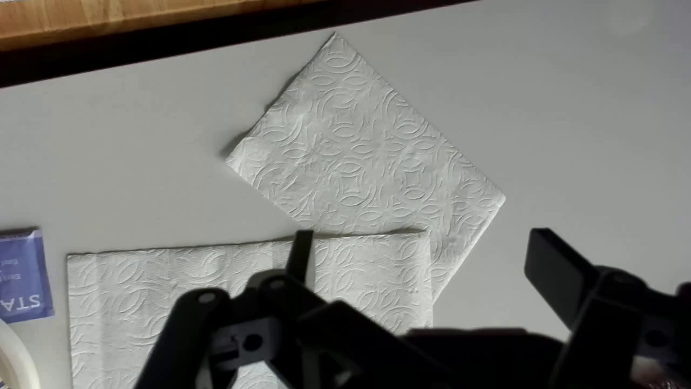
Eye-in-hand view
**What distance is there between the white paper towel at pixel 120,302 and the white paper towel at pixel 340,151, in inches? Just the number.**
10.1

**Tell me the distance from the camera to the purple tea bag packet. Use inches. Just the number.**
13.5

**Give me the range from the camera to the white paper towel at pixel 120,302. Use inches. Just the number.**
14.4

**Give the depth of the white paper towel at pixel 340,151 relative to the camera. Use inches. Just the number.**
16.6

